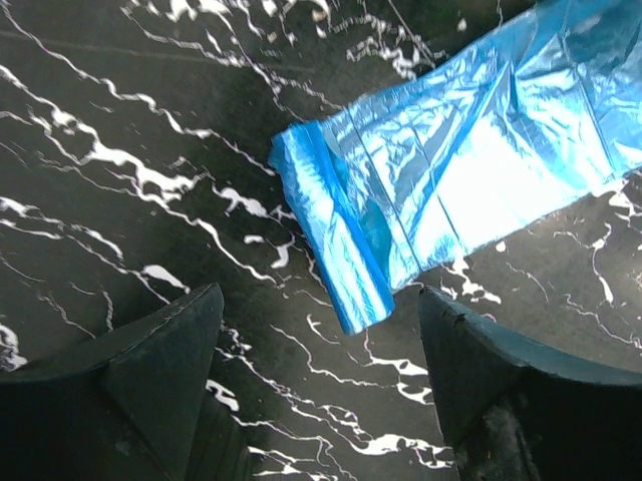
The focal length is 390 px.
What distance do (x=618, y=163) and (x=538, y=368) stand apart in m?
0.208

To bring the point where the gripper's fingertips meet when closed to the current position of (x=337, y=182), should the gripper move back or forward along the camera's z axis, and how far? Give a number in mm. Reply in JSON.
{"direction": "forward", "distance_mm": 67}

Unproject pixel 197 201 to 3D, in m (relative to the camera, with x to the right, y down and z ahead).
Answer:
(-0.076, -0.026, 0.237)

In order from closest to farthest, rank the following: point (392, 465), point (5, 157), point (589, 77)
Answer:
point (589, 77)
point (5, 157)
point (392, 465)

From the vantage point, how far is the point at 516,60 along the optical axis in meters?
0.209

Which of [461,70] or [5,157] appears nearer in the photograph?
[461,70]

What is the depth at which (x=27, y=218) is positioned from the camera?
244 millimetres

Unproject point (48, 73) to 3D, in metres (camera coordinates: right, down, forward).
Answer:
(-0.158, -0.098, 0.223)

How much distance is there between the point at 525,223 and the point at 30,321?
326 mm

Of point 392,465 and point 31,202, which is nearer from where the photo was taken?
point 31,202

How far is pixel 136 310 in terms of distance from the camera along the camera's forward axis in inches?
10.08

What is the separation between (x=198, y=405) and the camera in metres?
0.124

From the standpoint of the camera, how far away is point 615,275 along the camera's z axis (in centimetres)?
23.7

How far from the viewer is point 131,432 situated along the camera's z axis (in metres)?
0.082

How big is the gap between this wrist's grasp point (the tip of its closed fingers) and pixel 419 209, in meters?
0.108

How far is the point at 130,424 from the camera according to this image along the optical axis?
82 mm

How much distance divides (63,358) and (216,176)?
167 millimetres

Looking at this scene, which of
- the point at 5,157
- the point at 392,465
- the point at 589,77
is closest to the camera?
the point at 589,77

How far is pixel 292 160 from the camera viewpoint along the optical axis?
19.8cm

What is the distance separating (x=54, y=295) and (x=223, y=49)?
0.191m

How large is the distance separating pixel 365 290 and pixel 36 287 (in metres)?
0.216

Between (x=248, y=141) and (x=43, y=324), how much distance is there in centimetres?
18.8

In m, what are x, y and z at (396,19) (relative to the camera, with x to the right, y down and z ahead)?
(0.040, -0.121, 0.208)

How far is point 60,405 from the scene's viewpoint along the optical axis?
0.060 m

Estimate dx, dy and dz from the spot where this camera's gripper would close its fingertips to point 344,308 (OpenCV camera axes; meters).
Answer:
(0.014, 0.016, 0.066)

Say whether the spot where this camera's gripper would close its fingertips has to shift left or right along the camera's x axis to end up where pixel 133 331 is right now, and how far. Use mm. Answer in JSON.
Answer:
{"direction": "left", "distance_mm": 45}
